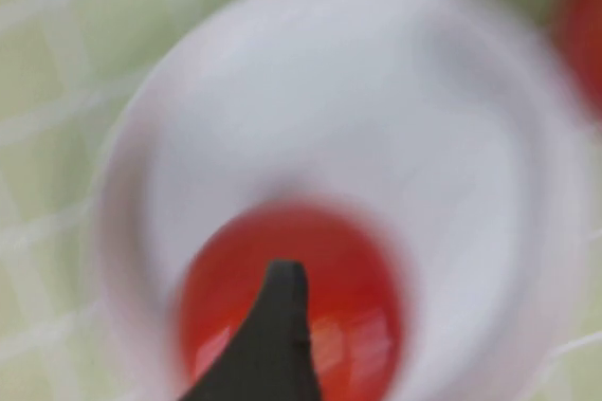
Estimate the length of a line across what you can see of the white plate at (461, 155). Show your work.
Real size ≈ 17.9 cm
Edge pixels: (102, 183), (586, 198)
Size in pixels = √((586 − 102)² + (198 − 183)²) = 484 px
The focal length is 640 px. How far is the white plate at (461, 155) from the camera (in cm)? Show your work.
Depth = focal length × real size / size in pixels = 640 × 17.9 / 484 = 23.7 cm
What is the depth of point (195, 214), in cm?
25.9
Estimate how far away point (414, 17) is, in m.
0.236
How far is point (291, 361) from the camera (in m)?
0.077
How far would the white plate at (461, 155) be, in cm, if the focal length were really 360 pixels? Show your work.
Depth = focal length × real size / size in pixels = 360 × 17.9 / 484 = 13.3 cm
